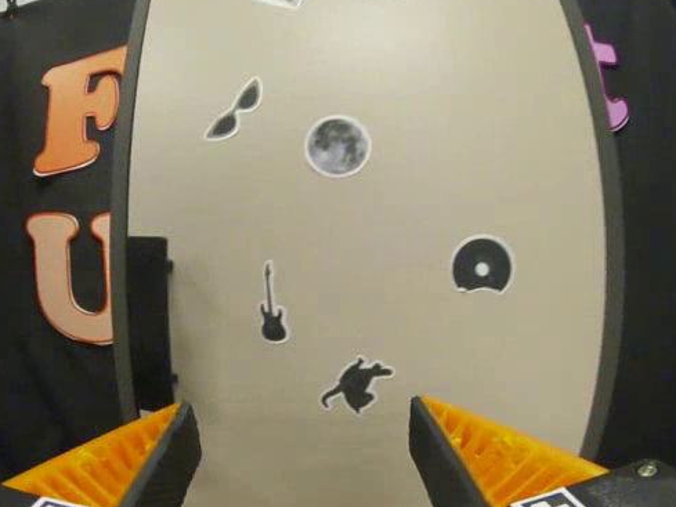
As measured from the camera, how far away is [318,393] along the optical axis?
293 mm

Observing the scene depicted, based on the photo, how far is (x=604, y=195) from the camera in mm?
267

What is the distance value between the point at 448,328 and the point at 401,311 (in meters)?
0.034

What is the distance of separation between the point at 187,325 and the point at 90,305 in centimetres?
55.9

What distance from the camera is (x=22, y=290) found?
0.717 m

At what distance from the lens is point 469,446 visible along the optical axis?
119 mm

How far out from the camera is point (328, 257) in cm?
29.3

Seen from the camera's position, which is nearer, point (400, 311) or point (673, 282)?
point (400, 311)

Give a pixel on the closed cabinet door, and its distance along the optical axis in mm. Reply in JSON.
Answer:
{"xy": [365, 247], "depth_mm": 290}

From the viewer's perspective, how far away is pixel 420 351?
0.932 feet

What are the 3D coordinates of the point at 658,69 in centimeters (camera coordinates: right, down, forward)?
(71.2, -41.4, 69.4)

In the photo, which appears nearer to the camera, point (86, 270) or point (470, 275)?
point (470, 275)

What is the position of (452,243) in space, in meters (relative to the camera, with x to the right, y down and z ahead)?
(0.075, -0.006, 0.282)

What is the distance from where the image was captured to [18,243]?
0.719 m

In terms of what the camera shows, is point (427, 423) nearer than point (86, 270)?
Yes

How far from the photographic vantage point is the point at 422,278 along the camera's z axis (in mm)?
284

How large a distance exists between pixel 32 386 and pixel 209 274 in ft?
2.428

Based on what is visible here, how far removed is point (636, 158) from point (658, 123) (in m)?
0.114
